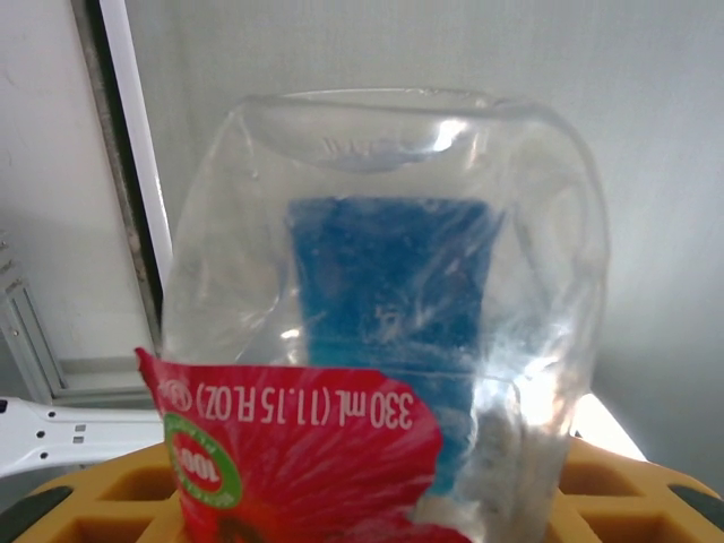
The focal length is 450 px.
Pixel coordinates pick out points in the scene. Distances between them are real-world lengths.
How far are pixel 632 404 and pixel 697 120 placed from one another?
632mm

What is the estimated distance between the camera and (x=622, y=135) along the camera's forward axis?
68.6cm

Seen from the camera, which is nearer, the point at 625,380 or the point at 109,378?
the point at 109,378

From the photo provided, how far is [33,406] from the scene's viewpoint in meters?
0.382

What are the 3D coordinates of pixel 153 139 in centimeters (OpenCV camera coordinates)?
(-28.4, -18.4, 61.6)

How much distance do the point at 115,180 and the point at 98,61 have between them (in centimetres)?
15.4

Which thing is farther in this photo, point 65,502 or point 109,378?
point 109,378

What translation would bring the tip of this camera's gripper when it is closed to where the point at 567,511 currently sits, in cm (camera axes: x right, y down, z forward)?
(2.5, -0.4, -3.6)

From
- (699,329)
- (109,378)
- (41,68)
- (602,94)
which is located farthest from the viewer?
(699,329)

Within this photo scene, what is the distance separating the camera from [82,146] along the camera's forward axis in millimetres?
602

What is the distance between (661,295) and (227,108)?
0.844m

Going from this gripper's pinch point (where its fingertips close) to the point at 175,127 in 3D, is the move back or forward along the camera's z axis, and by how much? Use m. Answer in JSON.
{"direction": "forward", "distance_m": 0.519}

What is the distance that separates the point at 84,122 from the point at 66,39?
0.099 m

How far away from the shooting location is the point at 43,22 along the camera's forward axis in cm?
53.4

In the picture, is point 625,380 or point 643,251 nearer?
point 643,251

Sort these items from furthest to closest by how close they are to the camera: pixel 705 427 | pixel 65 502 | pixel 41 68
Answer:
pixel 705 427, pixel 41 68, pixel 65 502

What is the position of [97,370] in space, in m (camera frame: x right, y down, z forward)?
(-0.458, 0.174, 0.780)

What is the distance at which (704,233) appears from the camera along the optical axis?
0.790 m

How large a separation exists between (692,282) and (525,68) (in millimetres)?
551

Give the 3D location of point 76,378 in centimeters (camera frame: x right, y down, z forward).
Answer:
(-49.3, 18.7, 77.5)

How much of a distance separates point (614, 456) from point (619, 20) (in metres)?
0.733

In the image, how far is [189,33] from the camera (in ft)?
1.831

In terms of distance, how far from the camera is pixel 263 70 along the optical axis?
1.941ft

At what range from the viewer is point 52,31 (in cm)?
54.0

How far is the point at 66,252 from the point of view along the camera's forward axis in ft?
2.199

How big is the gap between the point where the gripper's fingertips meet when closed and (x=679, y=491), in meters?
0.054

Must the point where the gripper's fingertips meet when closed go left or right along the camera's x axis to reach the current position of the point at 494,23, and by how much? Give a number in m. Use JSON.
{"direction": "right", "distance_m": 0.184}
